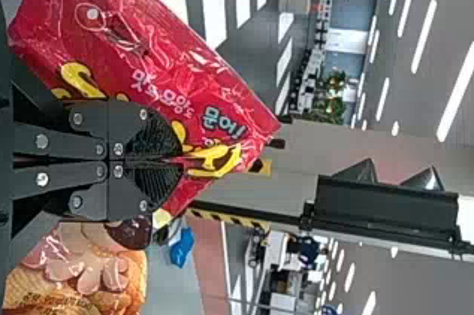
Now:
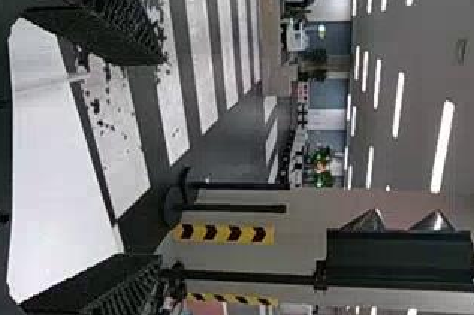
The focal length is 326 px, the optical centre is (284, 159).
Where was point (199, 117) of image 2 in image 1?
[205, 35]
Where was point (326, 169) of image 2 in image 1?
[338, 95]
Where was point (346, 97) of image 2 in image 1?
[370, 18]
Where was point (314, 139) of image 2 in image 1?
[331, 61]
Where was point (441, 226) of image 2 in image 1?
[432, 184]
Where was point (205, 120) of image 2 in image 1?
[212, 39]
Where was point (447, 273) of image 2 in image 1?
[427, 230]
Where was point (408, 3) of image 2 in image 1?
out of view
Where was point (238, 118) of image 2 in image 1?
[249, 37]
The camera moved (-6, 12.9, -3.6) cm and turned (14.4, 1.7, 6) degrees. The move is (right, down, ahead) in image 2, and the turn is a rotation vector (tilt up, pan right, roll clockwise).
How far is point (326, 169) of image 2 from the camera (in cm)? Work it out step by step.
Match in image 1: (338, 95)
Lens distortion: small
Without the rotation = (338, 95) rotated by (-14.4, -1.7, -6) degrees = (325, 173)
Shift in y = 173 - 169 = 4 px, too small to triangulate
Depth: about 1100.2 cm
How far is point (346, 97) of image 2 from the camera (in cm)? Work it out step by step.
Match in image 1: (370, 18)
Lens distortion: small
Without the rotation = (370, 18) rotated by (-14.4, -1.7, -6) degrees = (344, 101)
Shift in y = 101 - 97 = 4 px, too small to triangulate
Depth: about 1434.8 cm
